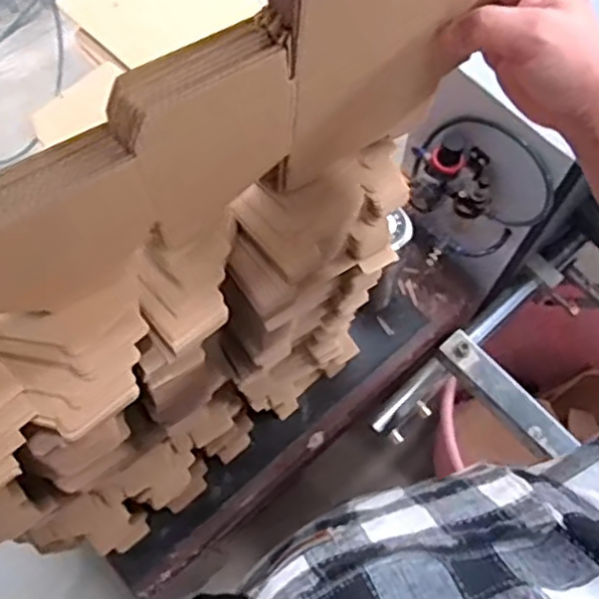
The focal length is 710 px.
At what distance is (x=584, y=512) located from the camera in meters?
0.28

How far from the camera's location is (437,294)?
1.02 m

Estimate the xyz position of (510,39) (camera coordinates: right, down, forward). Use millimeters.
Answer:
(113, -139, 374)

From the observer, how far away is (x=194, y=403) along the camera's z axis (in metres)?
0.62

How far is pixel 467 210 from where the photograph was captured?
0.86 meters

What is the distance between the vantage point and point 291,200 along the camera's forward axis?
0.51 meters

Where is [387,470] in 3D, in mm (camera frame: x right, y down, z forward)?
(172, 333, 1388)

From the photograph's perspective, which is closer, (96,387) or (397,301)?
(96,387)

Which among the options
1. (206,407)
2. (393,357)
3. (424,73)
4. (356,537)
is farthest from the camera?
(393,357)

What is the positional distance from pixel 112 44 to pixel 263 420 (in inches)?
21.75

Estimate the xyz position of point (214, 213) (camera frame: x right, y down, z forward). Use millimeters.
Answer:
(-57, -58, 478)

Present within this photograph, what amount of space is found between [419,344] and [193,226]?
1.887 ft

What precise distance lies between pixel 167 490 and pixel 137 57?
19.43 inches

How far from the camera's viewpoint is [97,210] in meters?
0.43

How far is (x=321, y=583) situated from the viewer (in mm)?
274

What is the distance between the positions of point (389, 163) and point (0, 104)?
1.57 m

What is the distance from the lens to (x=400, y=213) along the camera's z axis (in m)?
0.85

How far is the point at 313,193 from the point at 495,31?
6.93 inches

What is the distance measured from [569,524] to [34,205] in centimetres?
29.4

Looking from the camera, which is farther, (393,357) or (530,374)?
(530,374)

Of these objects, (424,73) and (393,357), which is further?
(393,357)

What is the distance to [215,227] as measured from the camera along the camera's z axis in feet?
1.59

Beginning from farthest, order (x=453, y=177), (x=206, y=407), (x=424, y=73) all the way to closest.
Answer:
(x=453, y=177), (x=206, y=407), (x=424, y=73)
